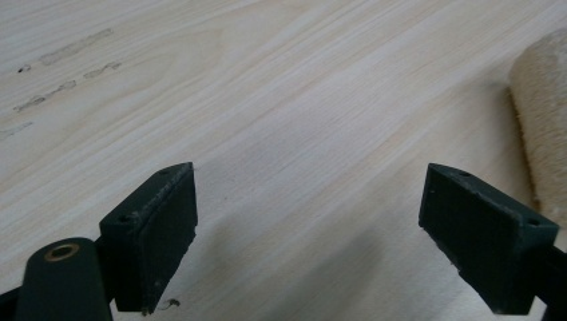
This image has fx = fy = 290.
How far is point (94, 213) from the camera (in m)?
0.120
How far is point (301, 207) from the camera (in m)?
0.123
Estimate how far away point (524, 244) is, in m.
0.062
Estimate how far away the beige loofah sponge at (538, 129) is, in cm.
12.7
